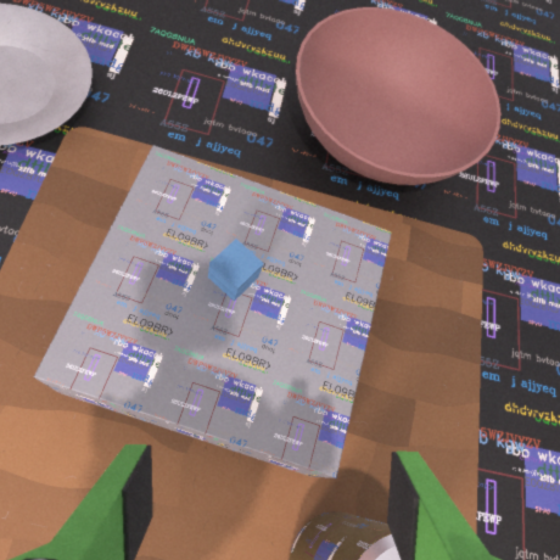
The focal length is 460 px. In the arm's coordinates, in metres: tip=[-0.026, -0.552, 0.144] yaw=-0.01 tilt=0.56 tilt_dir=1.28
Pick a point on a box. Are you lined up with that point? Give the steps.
Box: pixel (211, 342)
Where the gripper would land: (218, 475)
Offset right in the image ≈ -0.015 m
Offset up in the image ≈ 0.079 m
Image right, in the arm's axes = (cos(yaw), sin(yaw)) = (cos(-0.01), sin(-0.01)) = (1.000, -0.010)
Image up, in the arm's axes = (-sin(yaw), cos(yaw)) = (0.010, 1.000)
Move = offset right × image right + offset up × image up = -0.015 × (1.000, -0.010) + 0.079 × (0.010, 1.000) = (-0.014, 0.079) m
Goal = tip + move = (-0.026, -0.552) + (-0.014, 0.079) = (-0.040, -0.473) m
Length of the move = √((-0.014)² + 0.079²) = 0.080 m
Lined up (within 0.02 m)? 0.080 ≥ 0.02, so no
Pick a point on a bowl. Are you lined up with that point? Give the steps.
Bowl: pixel (396, 96)
Where the gripper would land: (218, 475)
Offset right in the image ≈ 0.155 m
Offset up in the image ≈ 0.366 m
Image right, in the arm's axes = (cos(yaw), sin(yaw)) = (cos(-0.01), sin(-0.01)) = (1.000, -0.010)
Image up, in the arm's axes = (-sin(yaw), cos(yaw)) = (0.010, 1.000)
Move = offset right × image right + offset up × image up = 0.155 × (1.000, -0.010) + 0.366 × (0.010, 1.000) = (0.159, 0.364) m
Goal = tip + move = (-0.026, -0.552) + (0.159, 0.364) = (0.133, -0.188) m
Length of the move = √(0.159² + 0.364²) = 0.397 m
Lined up (within 0.02 m)? 0.397 ≥ 0.02, so no
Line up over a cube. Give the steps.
Cube: pixel (235, 269)
Where the gripper would land: (218, 475)
Offset right in the image ≈ -0.004 m
Offset up in the image ≈ 0.120 m
Image right, in the arm's axes = (cos(yaw), sin(yaw)) = (cos(-0.01), sin(-0.01)) = (1.000, -0.010)
Image up, in the arm's axes = (-sin(yaw), cos(yaw)) = (0.010, 1.000)
Move = offset right × image right + offset up × image up = -0.004 × (1.000, -0.010) + 0.120 × (0.010, 1.000) = (-0.003, 0.120) m
Goal = tip + move = (-0.026, -0.552) + (-0.003, 0.120) = (-0.029, -0.432) m
Length of the move = √((-0.003)² + 0.120²) = 0.120 m
Lined up already (within 0.02 m)? 0.120 ≥ 0.02, so no
